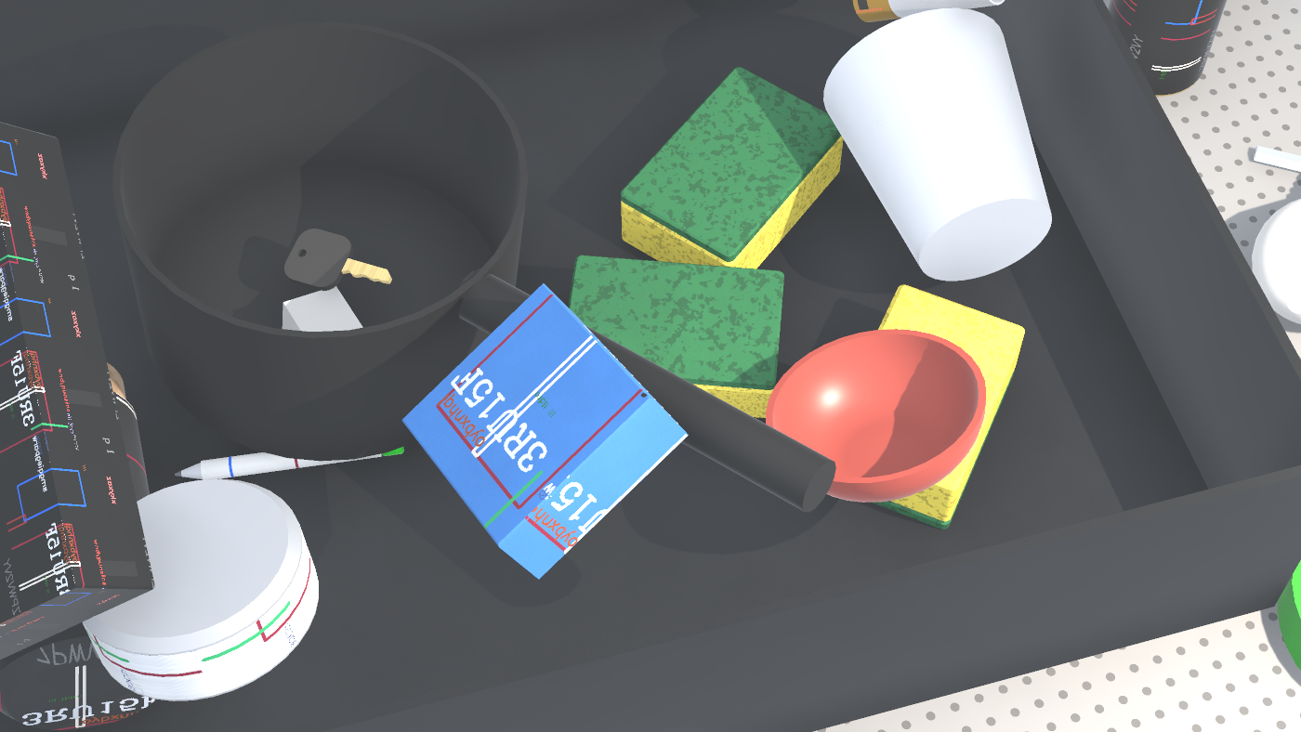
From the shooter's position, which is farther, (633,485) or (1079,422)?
(1079,422)

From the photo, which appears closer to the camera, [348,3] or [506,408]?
[506,408]

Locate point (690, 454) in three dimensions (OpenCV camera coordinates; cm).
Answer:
(1.8, 3.9, 88.8)

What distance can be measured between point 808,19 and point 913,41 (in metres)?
0.156

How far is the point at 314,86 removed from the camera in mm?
916

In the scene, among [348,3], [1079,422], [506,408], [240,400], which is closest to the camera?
[506,408]

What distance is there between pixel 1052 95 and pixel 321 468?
0.378m

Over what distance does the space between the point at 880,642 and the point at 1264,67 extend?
417mm

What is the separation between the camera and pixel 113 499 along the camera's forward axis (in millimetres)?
715

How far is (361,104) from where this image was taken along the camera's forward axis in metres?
0.927

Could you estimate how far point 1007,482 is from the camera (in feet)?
2.887

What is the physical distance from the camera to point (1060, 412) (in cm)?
89.9

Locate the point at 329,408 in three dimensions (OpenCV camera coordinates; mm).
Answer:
(-132, 17, 838)

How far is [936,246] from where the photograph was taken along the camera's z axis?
86.9 cm

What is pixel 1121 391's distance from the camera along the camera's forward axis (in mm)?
905

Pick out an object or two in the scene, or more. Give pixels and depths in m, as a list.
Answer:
- pot [403,209]: 0.950 m
- can [211,593]: 0.728 m

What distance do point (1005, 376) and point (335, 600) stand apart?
0.299m

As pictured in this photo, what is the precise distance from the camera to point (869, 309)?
3.051ft
